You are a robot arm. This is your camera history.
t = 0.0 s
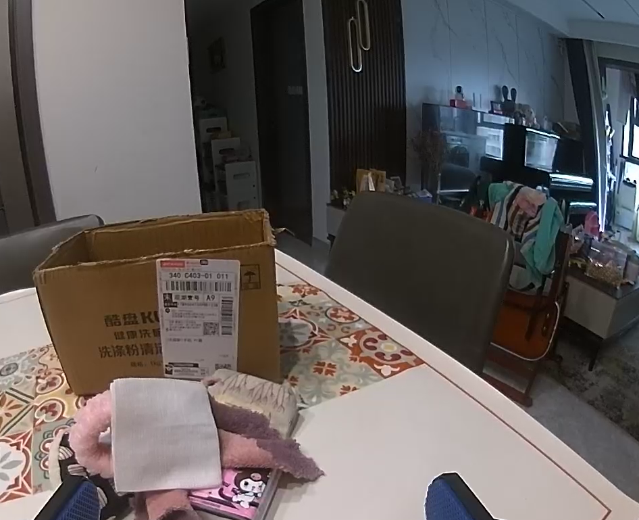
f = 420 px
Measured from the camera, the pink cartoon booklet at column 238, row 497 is 9.5 inches away.
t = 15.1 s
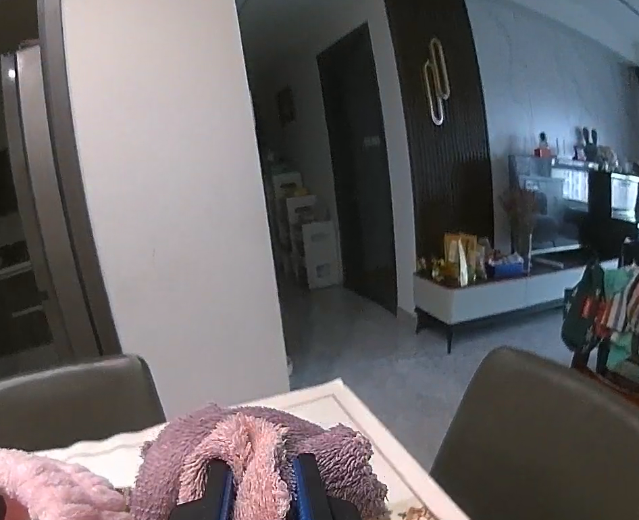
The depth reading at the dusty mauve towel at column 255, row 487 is 3.7 inches.
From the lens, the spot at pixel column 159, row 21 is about 46.0 inches away.
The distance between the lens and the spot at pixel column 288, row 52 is 141.1 inches.
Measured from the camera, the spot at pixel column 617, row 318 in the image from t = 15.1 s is 38.7 inches away.
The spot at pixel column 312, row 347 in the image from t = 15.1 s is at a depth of 100.8 inches.
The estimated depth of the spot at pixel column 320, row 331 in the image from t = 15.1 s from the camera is 110.2 inches.
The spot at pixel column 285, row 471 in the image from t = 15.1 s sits 4.0 inches from the camera.
